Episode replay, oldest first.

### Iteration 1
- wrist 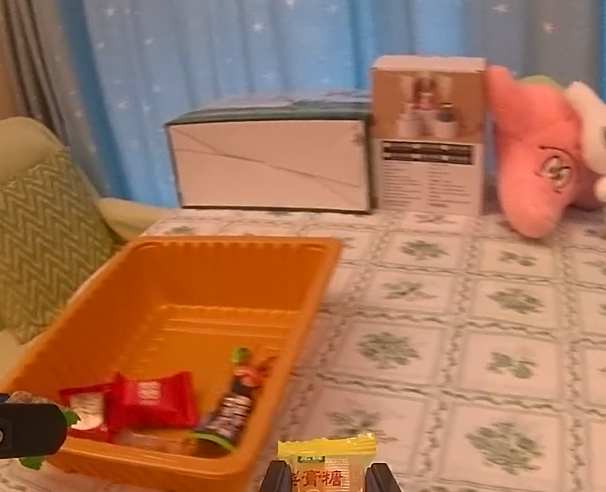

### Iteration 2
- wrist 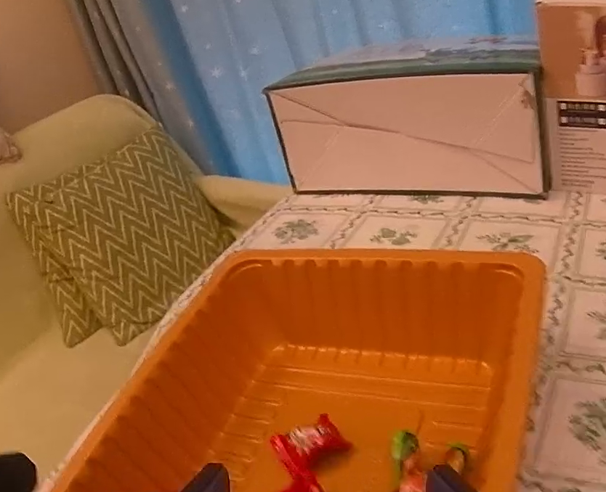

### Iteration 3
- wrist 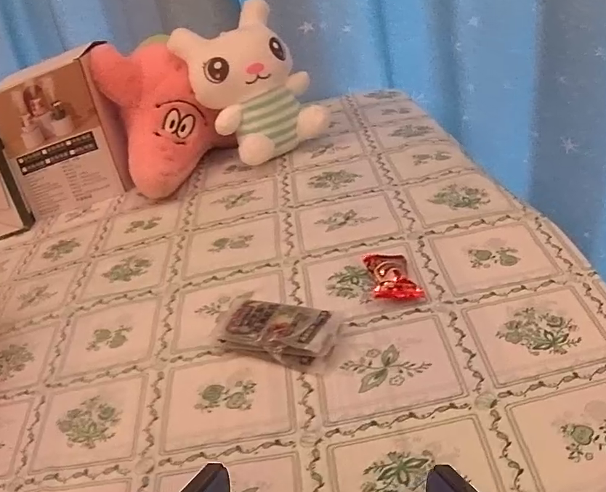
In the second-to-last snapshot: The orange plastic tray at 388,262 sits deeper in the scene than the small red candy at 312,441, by 5.0cm.
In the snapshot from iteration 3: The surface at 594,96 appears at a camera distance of 73.8cm.
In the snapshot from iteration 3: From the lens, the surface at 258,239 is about 47.6cm away.
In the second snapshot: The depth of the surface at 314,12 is 96.5cm.
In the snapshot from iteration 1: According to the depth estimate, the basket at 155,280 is 52.9cm from the camera.
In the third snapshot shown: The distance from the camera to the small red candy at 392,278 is 37.1cm.
